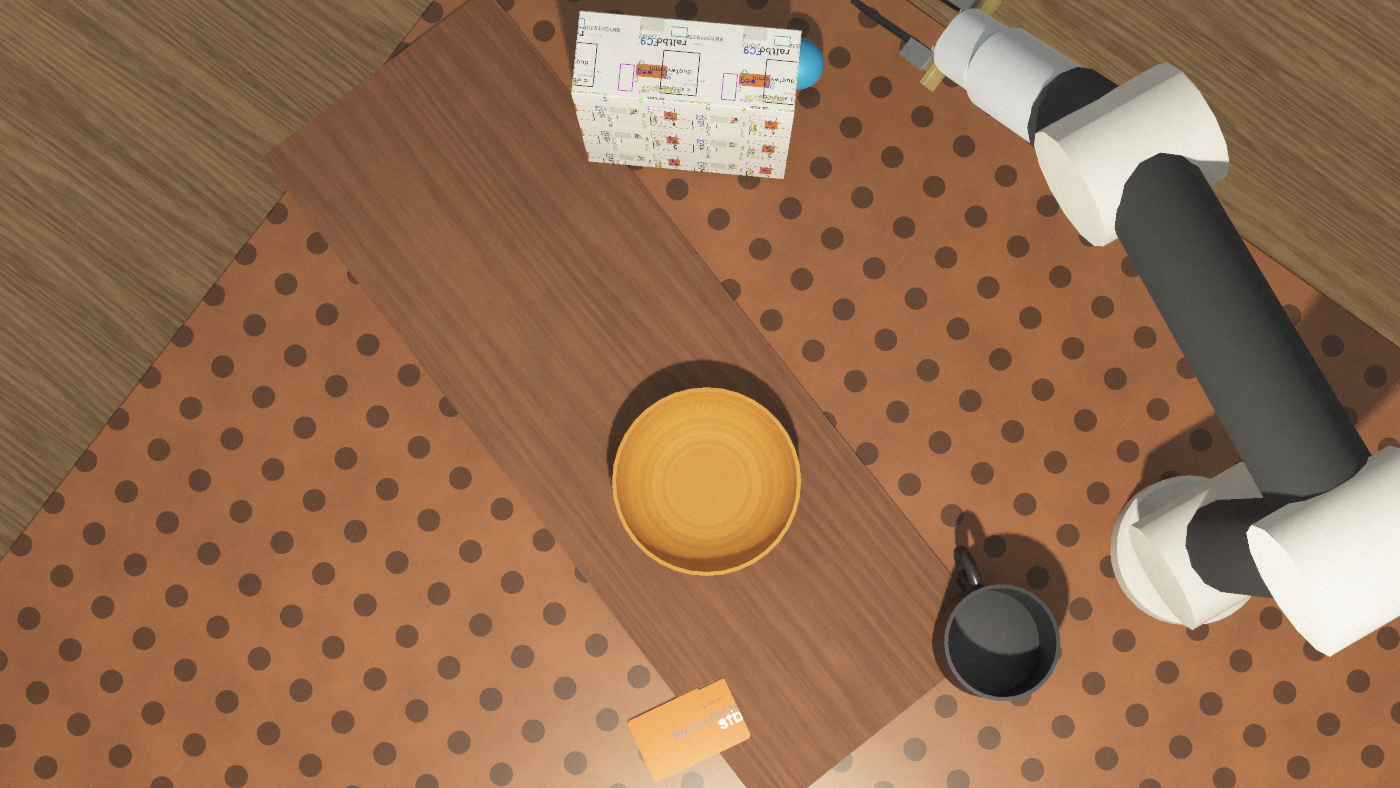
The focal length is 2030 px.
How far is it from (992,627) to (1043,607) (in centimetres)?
8.9

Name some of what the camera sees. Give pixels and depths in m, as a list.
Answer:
- bowl (706, 481): 1.658 m
- mug (994, 637): 1.642 m

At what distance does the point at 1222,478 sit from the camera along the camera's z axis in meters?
1.54

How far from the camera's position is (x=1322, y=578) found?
1.19 metres

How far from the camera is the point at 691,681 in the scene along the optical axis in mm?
1643

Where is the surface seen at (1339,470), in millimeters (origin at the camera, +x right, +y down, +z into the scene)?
(386, 46, 1224)

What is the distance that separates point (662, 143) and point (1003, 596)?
45.8 cm

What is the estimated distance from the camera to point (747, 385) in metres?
1.67

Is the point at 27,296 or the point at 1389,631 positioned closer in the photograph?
the point at 1389,631

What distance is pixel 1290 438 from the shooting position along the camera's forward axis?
1242 mm

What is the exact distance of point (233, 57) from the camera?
2.57 metres

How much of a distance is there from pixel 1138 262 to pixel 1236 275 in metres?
0.07

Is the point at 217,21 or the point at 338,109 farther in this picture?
the point at 217,21

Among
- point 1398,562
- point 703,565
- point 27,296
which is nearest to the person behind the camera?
point 1398,562

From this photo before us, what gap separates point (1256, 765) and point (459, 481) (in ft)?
2.25

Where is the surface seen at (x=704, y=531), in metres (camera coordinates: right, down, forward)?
(0.004, 0.112, 1.653)

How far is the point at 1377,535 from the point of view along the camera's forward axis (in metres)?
1.19

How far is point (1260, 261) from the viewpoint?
1.68m
